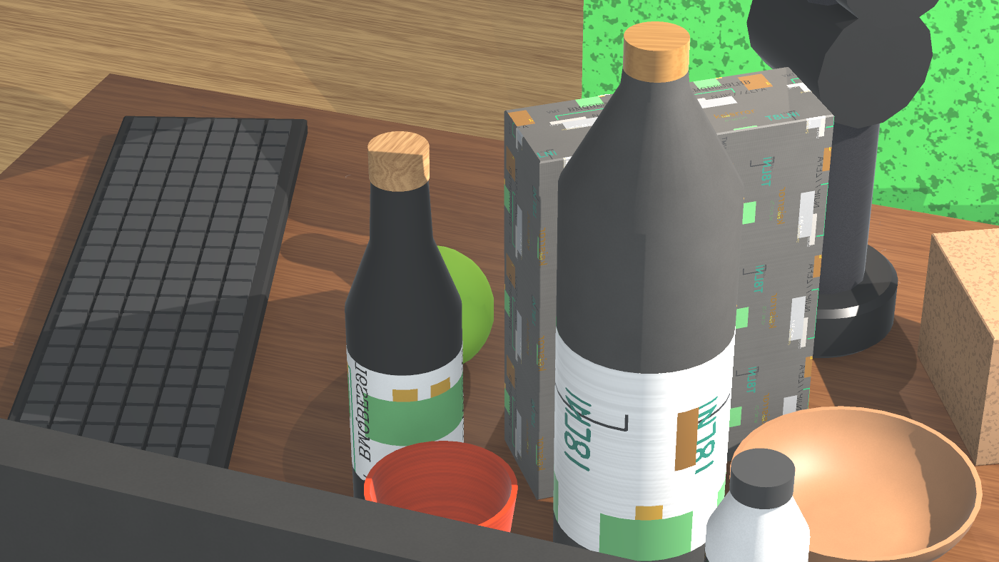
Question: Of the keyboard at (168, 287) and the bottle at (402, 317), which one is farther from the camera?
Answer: the keyboard

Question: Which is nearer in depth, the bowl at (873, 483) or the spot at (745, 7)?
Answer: the bowl at (873, 483)

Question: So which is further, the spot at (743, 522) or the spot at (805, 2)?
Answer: the spot at (805, 2)

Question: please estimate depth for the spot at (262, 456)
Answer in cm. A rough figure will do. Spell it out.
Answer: one hundred twenty-five centimetres

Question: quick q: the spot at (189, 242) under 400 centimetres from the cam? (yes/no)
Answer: yes

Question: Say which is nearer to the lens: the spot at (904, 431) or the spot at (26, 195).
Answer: the spot at (904, 431)

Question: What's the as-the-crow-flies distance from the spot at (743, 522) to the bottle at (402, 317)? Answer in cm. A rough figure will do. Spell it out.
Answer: twenty centimetres

